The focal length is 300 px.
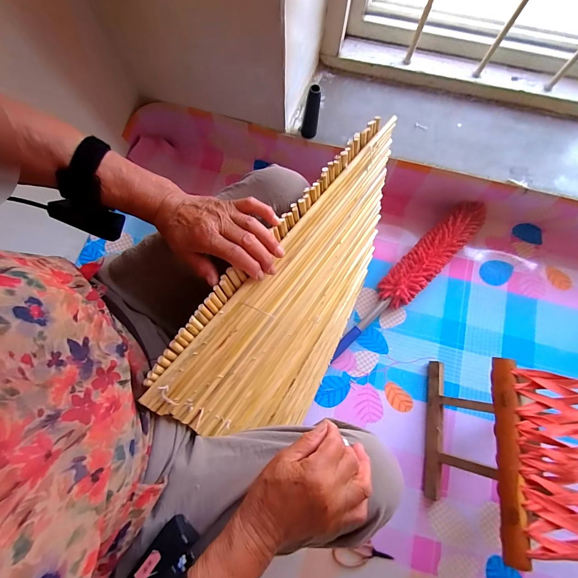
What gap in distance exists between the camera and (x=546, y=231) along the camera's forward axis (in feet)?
2.52

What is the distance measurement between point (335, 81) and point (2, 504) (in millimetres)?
896

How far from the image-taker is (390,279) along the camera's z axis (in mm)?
728

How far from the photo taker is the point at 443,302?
75.1cm

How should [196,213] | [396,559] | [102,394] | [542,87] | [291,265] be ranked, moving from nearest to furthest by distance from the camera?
1. [102,394]
2. [196,213]
3. [291,265]
4. [396,559]
5. [542,87]

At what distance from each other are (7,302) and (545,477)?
0.66 m

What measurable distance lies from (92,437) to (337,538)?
0.875 feet

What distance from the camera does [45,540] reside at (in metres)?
0.18

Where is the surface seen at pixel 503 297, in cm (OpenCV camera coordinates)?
(52.9, 2.2, 74.9)

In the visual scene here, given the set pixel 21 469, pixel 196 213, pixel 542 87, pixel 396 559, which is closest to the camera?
pixel 21 469

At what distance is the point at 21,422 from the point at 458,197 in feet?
2.80

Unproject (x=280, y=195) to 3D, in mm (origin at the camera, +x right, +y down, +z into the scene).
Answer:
(-10, -113, 365)

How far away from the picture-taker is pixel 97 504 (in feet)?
0.71

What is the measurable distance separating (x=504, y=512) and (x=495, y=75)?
85.4cm

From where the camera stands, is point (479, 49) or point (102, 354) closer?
point (102, 354)

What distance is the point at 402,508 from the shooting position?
0.64 metres

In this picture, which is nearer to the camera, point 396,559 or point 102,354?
point 102,354

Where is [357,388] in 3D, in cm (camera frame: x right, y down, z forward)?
(16.1, 23.2, 71.0)

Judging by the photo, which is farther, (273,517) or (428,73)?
(428,73)

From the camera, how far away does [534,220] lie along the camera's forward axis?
75.3 cm

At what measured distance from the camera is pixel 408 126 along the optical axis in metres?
0.70

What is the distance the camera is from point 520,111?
0.70 meters

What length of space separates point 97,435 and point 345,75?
0.86 meters
